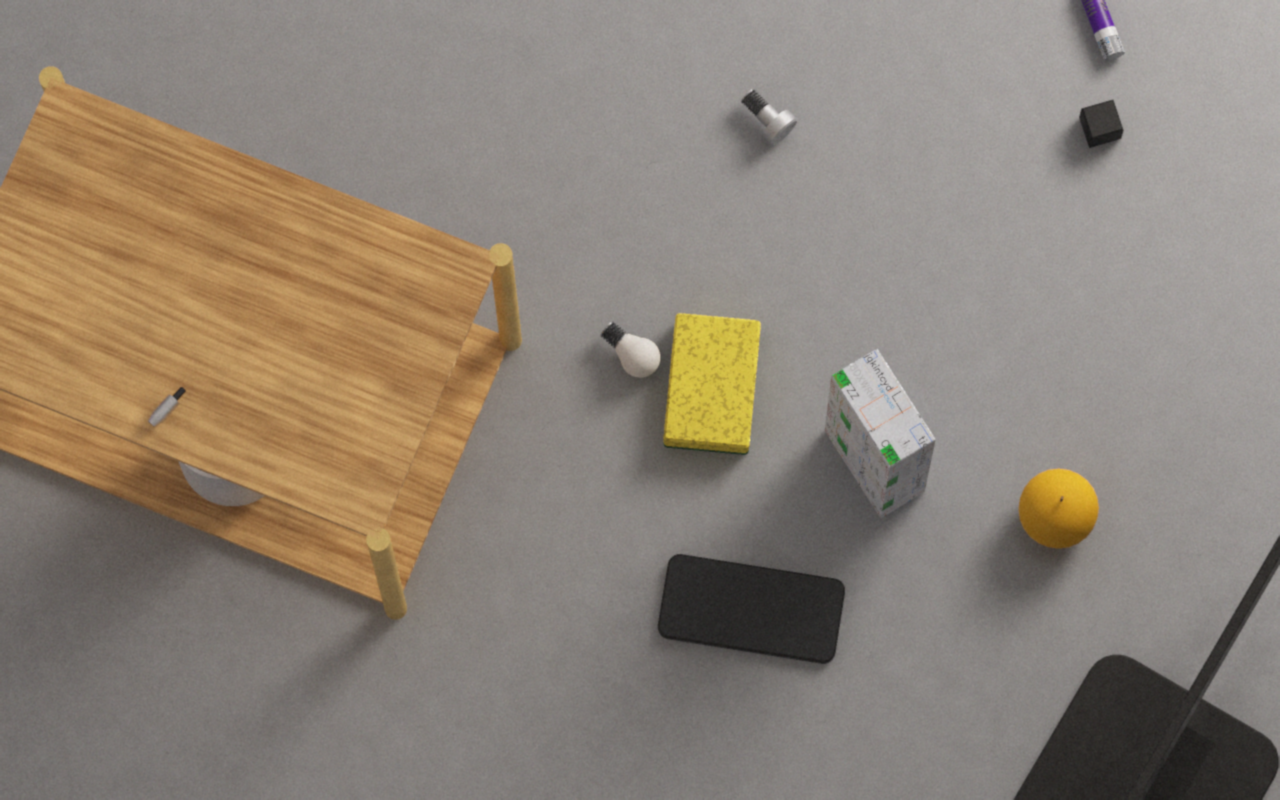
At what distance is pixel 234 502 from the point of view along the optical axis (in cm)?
417.5

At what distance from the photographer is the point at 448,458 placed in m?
4.20

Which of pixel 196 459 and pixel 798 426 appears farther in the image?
pixel 798 426

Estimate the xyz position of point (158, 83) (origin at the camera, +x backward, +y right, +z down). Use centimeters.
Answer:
(-428.3, -39.8, -26.1)

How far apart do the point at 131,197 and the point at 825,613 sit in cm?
65.5

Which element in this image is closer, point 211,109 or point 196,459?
point 196,459

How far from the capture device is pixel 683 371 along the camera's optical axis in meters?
4.19

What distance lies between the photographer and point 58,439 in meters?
4.20

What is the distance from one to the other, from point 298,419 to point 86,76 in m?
0.48

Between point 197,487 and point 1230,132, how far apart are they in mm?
896

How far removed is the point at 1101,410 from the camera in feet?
13.82

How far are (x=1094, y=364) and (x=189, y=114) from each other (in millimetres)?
771

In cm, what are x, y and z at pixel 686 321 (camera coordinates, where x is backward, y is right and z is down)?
(-420.3, 3.8, -6.4)

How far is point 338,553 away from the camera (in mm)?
4179

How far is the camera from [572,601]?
417.6 cm

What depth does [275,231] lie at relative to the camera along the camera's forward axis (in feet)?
13.06
